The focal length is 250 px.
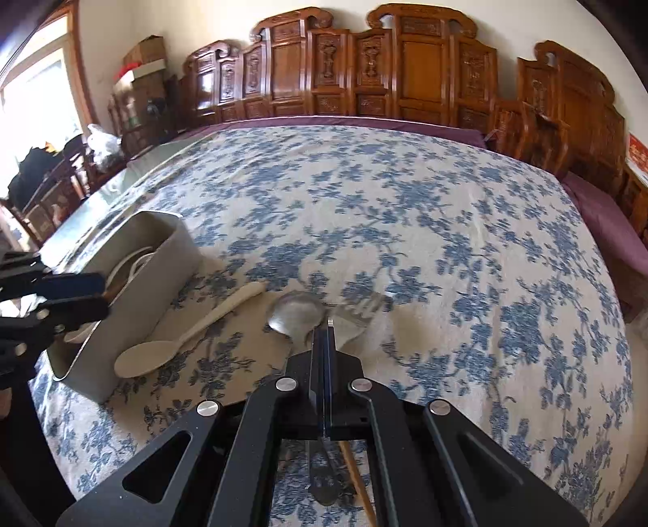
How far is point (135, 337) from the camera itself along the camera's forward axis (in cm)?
17.5

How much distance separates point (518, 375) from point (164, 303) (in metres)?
0.314

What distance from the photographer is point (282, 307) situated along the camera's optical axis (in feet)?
0.637

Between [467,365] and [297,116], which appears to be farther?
[297,116]

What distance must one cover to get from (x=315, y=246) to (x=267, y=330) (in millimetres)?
99

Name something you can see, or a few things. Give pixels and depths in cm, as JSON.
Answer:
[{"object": "brown chopstick", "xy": [357, 478], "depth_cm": 11.1}, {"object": "spoon", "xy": [296, 312], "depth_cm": 18.7}, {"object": "fork", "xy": [357, 316], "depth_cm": 18.9}]

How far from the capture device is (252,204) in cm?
31.6

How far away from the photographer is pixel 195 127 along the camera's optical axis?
4.867 ft

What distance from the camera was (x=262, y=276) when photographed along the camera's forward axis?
228 mm

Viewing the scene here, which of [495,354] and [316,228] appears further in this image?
[316,228]

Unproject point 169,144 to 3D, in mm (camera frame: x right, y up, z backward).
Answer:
(-616, 518, -764)

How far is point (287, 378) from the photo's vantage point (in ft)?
0.274

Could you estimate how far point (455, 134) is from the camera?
2.571 feet

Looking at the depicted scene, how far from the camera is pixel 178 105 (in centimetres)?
141.9

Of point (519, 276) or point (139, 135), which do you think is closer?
point (519, 276)

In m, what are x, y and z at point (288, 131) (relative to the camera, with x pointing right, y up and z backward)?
(-0.083, 0.351, -0.543)

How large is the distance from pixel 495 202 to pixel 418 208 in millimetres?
132

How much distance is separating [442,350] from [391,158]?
0.335 m
